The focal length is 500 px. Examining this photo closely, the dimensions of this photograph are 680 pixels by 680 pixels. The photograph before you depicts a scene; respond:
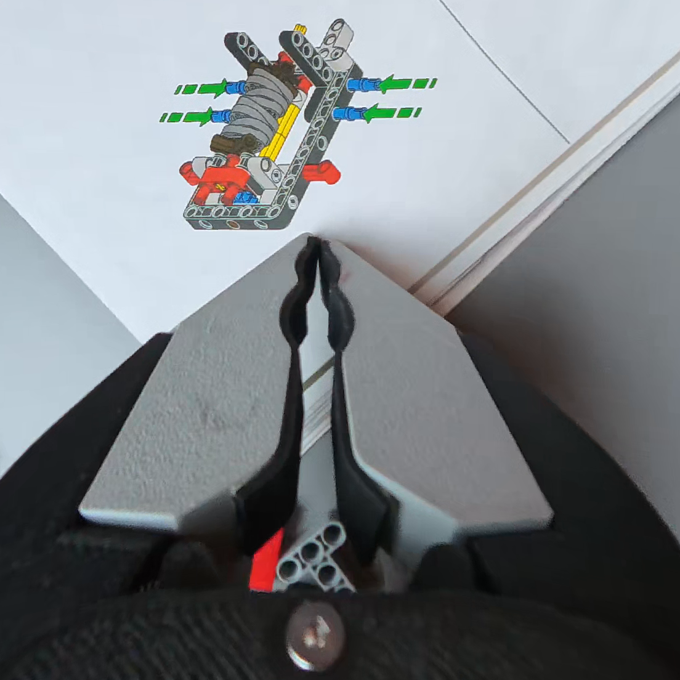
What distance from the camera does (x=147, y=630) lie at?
5.3 cm

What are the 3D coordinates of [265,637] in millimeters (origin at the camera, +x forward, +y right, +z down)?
(53, -8, 29)

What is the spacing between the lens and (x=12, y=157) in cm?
14.1

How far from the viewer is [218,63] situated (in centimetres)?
14.4

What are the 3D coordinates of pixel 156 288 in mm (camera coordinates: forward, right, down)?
(147, -56, -17)

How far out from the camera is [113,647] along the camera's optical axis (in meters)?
0.05

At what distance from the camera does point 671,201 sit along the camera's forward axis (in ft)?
0.53

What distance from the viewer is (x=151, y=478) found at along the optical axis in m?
0.07

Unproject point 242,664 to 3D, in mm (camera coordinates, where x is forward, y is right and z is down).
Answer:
(51, -10, 31)

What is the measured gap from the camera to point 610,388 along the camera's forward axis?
0.16 m

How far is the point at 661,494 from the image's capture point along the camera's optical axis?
0.17m

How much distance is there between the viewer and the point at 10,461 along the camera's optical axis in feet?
0.49
